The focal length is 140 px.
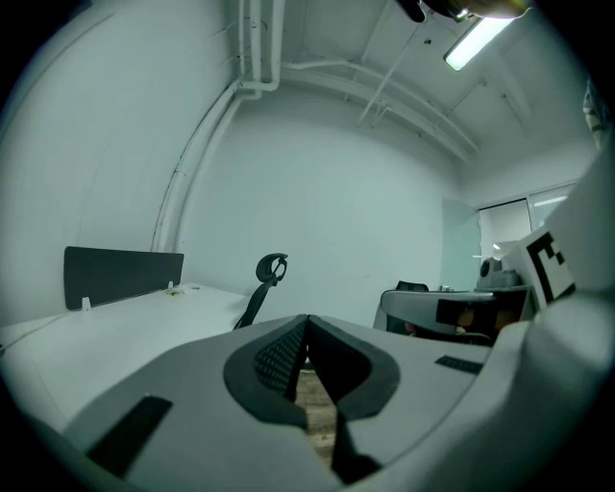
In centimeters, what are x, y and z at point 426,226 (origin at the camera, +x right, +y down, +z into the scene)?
(152.9, -24.4, 155.9)

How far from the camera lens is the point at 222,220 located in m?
1.10

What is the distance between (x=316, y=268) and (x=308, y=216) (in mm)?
472

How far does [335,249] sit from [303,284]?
0.44 metres

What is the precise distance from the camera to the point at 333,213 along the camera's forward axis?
1.34 metres

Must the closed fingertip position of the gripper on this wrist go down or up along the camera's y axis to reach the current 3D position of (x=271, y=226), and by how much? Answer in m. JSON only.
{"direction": "up", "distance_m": 0.215}

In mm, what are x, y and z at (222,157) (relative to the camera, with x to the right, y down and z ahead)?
(-792, -825, 1122)

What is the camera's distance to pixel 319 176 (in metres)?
1.33

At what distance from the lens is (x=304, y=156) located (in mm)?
1316

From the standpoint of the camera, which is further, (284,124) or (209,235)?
(284,124)

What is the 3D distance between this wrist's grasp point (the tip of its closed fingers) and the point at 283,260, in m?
0.71

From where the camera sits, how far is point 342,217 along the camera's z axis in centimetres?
136.1

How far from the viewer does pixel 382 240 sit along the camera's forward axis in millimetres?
1426

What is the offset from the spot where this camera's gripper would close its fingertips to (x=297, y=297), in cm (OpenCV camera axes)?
(-9.5, 40.5, 111.9)

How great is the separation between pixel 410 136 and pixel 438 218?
4.450 feet

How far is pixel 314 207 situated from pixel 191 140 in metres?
1.15

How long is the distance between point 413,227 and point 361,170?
91.5 centimetres

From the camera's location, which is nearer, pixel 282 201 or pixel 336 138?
pixel 282 201

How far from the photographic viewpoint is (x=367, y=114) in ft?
5.11

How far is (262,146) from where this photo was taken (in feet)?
4.02

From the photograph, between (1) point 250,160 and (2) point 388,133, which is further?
(2) point 388,133

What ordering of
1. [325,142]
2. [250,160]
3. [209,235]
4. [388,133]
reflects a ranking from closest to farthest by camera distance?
1. [209,235]
2. [250,160]
3. [325,142]
4. [388,133]

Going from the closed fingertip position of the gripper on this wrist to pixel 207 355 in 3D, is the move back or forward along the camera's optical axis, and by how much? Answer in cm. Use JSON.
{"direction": "back", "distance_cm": 6.0}

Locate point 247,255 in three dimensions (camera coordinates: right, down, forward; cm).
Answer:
(-49.3, 8.2, 114.3)

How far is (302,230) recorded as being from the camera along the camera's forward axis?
1.27m

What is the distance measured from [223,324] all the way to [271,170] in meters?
1.25

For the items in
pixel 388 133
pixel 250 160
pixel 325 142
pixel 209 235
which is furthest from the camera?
pixel 388 133
